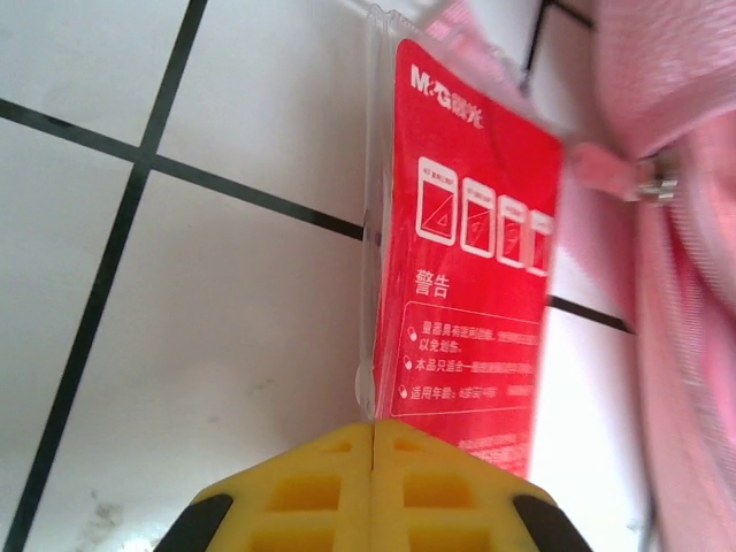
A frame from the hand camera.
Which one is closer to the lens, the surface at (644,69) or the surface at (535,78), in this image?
surface at (644,69)
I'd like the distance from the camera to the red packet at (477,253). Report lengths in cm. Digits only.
12.5
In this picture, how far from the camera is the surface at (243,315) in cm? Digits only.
11.7
